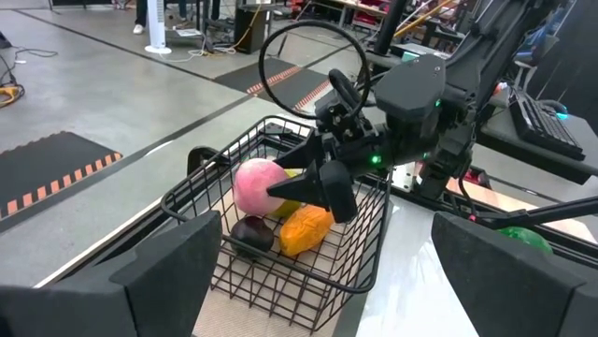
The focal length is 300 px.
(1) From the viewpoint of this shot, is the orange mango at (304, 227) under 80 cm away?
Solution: Yes
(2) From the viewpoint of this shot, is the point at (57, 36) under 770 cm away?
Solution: Yes
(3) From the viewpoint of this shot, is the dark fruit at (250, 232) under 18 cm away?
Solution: No
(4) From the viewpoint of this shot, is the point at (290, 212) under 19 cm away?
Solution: No
